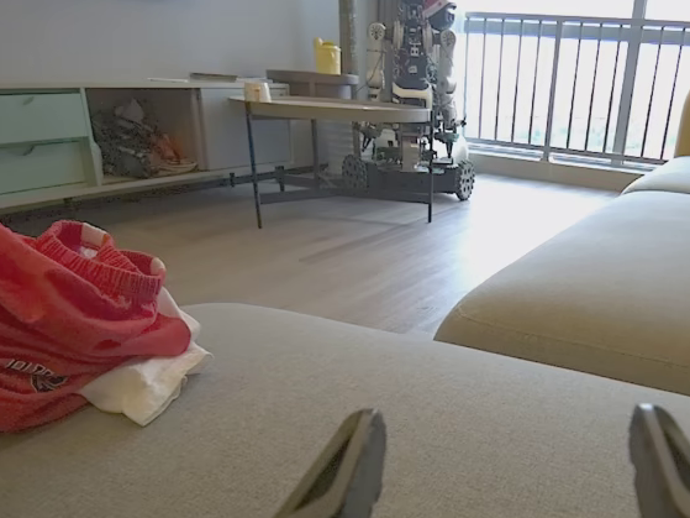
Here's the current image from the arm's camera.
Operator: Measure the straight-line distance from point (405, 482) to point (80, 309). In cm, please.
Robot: That's roughly 24.7 centimetres.
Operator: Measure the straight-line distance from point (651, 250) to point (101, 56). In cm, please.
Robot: That's roughly 257.0 centimetres.
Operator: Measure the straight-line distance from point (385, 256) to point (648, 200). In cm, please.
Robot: That's roughly 105.0 centimetres.
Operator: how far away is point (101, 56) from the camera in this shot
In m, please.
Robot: About 2.923 metres.
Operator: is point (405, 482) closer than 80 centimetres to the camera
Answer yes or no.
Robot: yes
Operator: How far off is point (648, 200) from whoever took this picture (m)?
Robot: Maybe 1.388 metres.
